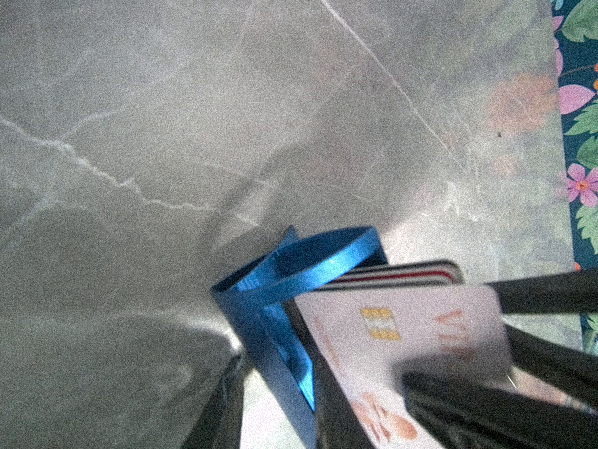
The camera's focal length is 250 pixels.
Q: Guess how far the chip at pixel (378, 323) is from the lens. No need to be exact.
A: approximately 0.08 metres
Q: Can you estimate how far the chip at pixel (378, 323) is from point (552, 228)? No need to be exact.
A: approximately 0.38 metres
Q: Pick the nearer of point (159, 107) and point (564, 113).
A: point (159, 107)
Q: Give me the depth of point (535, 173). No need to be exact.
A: approximately 0.28 metres
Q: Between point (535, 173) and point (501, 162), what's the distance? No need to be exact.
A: approximately 0.09 metres
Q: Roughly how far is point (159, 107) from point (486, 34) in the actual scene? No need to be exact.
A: approximately 0.27 metres
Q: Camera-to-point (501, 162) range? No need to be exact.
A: approximately 0.23 metres
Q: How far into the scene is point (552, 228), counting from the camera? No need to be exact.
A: approximately 0.32 metres
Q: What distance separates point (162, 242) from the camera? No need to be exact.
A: approximately 0.08 metres
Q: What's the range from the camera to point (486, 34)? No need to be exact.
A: approximately 0.22 metres
